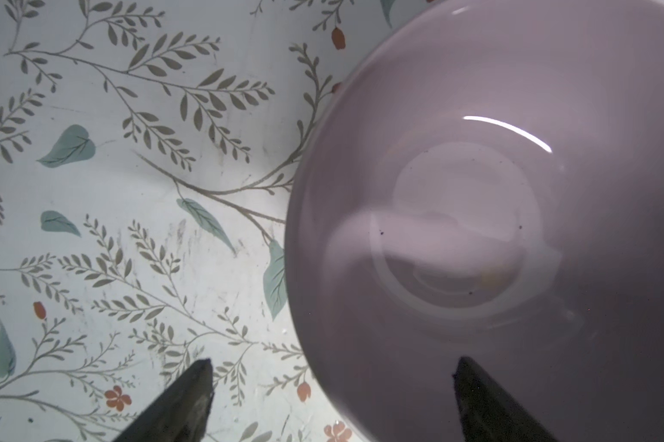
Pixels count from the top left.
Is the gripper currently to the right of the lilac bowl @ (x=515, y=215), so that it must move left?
Nope.

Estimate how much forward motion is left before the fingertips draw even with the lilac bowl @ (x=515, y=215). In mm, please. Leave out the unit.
64

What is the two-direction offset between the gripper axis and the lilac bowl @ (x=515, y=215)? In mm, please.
right: 92 / up: 21

